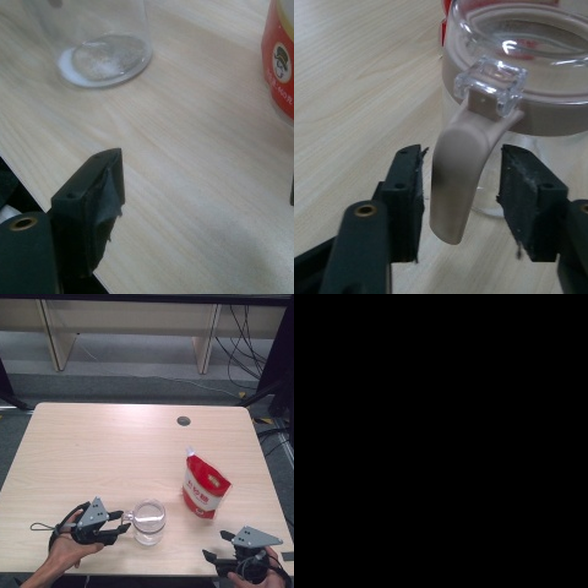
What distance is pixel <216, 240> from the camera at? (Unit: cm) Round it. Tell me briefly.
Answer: Its depth is about 13 cm.
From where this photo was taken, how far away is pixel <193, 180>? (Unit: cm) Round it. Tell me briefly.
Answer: Looks like 16 cm.
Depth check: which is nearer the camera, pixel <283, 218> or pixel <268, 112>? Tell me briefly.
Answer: Should be pixel <283, 218>.
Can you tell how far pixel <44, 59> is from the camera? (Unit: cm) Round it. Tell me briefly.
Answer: Roughly 25 cm from the viewpoint.
